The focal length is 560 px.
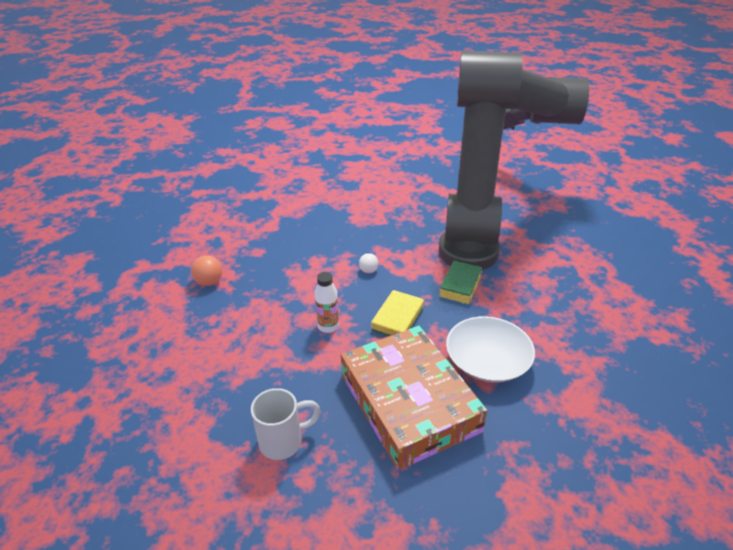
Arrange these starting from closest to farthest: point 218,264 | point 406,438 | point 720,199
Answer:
point 406,438 < point 218,264 < point 720,199

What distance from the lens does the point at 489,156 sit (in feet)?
3.798

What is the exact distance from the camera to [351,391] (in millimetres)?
1009

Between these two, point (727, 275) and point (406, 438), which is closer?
point (406, 438)

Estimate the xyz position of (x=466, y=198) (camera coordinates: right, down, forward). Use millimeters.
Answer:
(217, -166, 1208)

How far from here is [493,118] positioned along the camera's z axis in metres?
1.121

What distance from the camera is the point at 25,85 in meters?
2.225

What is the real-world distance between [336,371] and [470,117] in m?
0.575

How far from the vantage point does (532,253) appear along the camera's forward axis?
4.351 ft

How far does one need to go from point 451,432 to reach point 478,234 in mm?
491

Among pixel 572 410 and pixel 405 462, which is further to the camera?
pixel 572 410

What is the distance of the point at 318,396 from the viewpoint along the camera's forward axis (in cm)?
100.2

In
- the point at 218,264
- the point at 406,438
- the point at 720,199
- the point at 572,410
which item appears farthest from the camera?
the point at 720,199

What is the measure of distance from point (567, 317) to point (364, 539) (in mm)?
621

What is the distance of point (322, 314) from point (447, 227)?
34.6 centimetres

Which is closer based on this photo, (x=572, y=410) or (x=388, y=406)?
(x=388, y=406)

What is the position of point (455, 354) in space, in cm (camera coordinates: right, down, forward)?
(16.9, 15.0, 105.5)

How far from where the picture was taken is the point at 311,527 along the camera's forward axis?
815 mm

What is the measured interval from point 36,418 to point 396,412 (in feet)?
2.060

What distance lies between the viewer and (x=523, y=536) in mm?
801

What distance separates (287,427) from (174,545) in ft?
0.734

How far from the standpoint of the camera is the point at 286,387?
1019 millimetres

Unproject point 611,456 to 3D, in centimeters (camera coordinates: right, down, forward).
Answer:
(39.6, 29.4, 90.0)
